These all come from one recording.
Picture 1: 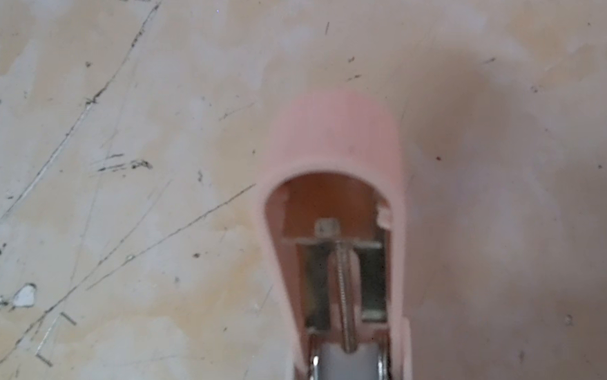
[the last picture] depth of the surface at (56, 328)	13.6 cm
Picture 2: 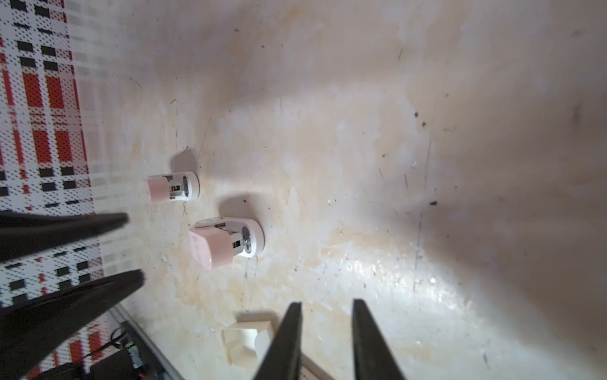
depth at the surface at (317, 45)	13.5 cm
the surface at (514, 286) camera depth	9.0 cm
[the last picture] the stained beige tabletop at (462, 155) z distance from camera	9.5 cm
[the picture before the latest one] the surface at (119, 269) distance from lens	13.7 cm
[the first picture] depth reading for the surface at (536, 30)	12.9 cm
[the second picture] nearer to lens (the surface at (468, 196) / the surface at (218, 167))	The surface at (468, 196)
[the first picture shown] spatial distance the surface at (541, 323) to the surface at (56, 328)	13.3 cm
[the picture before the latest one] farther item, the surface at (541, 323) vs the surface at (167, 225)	The surface at (167, 225)
